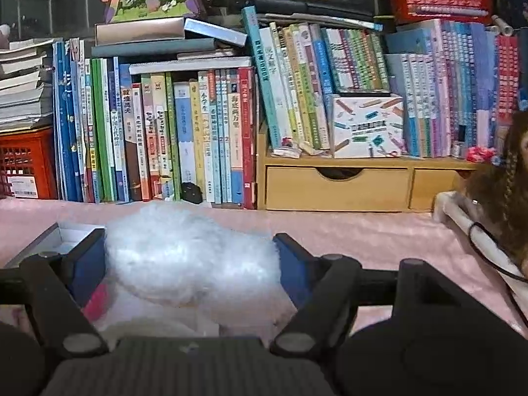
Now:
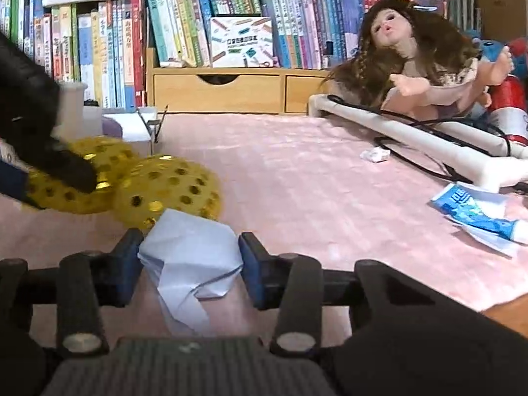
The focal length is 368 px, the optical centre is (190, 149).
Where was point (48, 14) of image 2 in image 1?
[137, 84]
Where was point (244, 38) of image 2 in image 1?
[372, 124]
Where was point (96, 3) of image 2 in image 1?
[195, 73]
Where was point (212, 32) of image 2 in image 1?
[336, 116]
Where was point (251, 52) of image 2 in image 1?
[378, 141]
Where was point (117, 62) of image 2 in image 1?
[223, 143]
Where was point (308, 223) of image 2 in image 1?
out of view
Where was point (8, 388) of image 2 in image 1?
on the gripper
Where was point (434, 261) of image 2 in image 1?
out of view
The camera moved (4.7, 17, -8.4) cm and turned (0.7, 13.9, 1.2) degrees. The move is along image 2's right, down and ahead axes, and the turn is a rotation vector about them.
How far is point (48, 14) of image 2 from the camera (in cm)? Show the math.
In image 1: (137, 84)
Lens distortion: too large to triangulate
Depth ≈ 66.3 cm
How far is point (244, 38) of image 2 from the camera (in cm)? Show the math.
In image 1: (372, 124)
Lens distortion: too large to triangulate
Depth ≈ 66.2 cm
